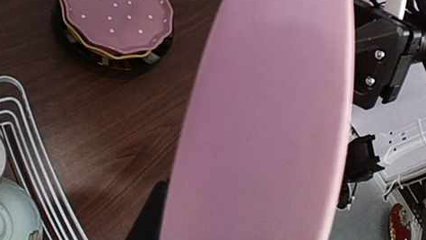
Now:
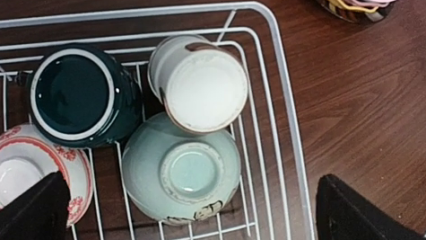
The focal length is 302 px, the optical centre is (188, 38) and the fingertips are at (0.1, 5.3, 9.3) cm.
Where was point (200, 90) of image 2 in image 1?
out of view
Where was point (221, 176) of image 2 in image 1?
[8, 224]
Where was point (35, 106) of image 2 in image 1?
out of view
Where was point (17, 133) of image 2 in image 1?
out of view
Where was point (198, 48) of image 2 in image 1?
out of view
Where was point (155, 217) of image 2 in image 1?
out of view
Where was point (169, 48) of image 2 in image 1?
out of view
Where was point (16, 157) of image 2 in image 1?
out of view
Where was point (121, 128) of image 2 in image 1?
out of view
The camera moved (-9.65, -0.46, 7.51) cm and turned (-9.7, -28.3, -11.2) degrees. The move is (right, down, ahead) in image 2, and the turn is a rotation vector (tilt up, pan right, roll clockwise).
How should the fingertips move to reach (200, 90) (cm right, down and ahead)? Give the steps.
In image 1: out of view, so can't triangulate
Depth by eye ≈ 22.2 cm
Right of the camera = (x - centre x) × depth / focal length = (200 - 188) × 22.2 / 302 = 0.9 cm
Down from the camera = (y - centre y) × depth / focal length = (90 - 38) × 22.2 / 302 = 3.8 cm
From the fingertips = (right, down, depth) - fingertips = (0.9, 3.8, 22.2) - (0.1, 5.3, 9.3) = (0.8, -1.5, 12.9) cm
Would the fingertips close on that exact spot? no
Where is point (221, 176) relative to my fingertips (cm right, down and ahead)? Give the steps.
In image 1: (8, 224)
Lens distortion: too large to triangulate
Depth by eye ≈ 23.2 cm
Right of the camera ≈ 2.7 cm
Down from the camera ≈ 11.4 cm
From the fingertips = (right, down, depth) - fingertips = (2.7, 11.4, 23.2) - (0.1, 5.3, 9.3) = (2.6, 6.1, 13.9) cm
Would the fingertips close on that exact spot? no
